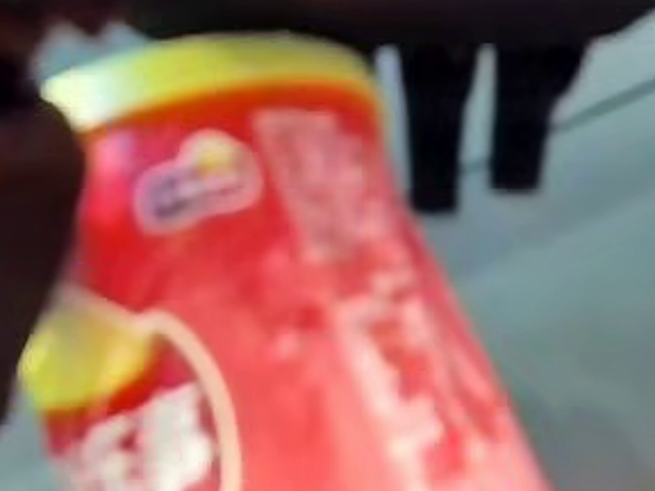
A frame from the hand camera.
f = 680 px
<question>How far does the camera sit from the spot at (221, 467)?
[A] 21 mm
[B] 168 mm
[C] 42 mm
[D] 84 mm</question>
<answer>D</answer>
<question>What's the camera depth reading for the spot at (349, 137)?
[A] 137 mm
[B] 88 mm
[C] 329 mm
[D] 212 mm</question>
<answer>B</answer>
<question>Give me the range from the camera to the spot at (597, 478).
[A] 1033 mm
[B] 118 mm
[C] 243 mm
[D] 501 mm</question>
<answer>C</answer>
<question>What's the depth of the spot at (14, 246) in this frame?
[A] 71 mm
[B] 34 mm</question>
<answer>A</answer>
<question>Judging by depth only, is the spot at (496, 428) nearer to the viewer than the spot at (653, 121)?
[A] No
[B] Yes</question>
<answer>B</answer>
<question>From the camera, how far is the spot at (14, 369)?
[A] 47 mm
[B] 82 mm</question>
<answer>B</answer>
<question>Report the point-to-point distance between the spot at (653, 121) and the spot at (349, 137).
[A] 206 mm
[B] 293 mm</question>
<answer>A</answer>
